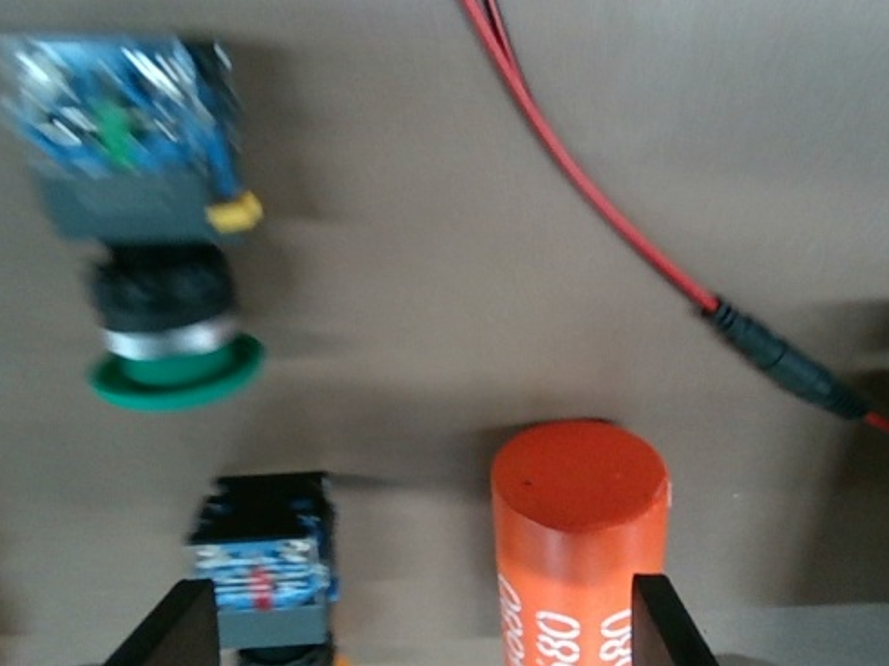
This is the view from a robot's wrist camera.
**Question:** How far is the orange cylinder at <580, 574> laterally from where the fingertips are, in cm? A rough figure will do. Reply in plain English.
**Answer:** About 4 centimeters to the right.

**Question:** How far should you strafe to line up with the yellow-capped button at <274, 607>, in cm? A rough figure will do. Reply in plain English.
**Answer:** 4 centimeters to the left.

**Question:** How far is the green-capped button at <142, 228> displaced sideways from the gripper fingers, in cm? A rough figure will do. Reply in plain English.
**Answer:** Just about 6 centimeters to the left.

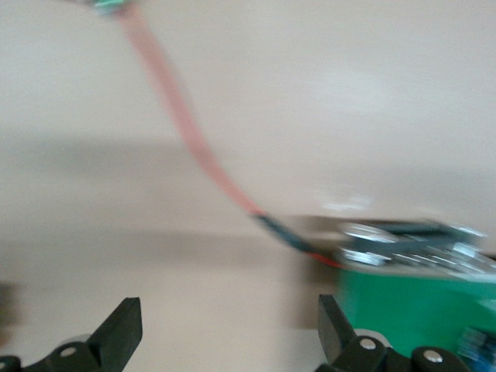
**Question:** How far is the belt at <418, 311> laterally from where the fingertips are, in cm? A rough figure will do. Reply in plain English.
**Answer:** About 14 centimeters to the right.

